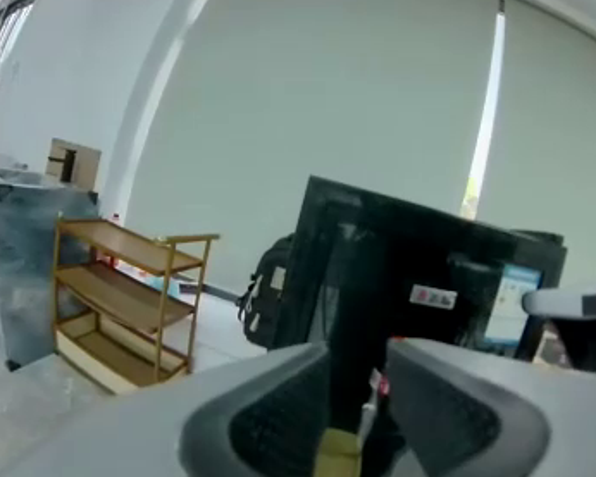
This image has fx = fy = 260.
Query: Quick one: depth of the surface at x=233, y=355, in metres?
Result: 1.217 m
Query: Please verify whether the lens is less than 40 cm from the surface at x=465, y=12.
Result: no
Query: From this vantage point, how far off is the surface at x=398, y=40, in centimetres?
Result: 111.7 cm
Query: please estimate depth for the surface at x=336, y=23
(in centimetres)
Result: 118.6 cm
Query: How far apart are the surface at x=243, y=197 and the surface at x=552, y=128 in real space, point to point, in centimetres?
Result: 176.4 cm
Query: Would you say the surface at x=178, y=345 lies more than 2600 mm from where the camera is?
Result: no
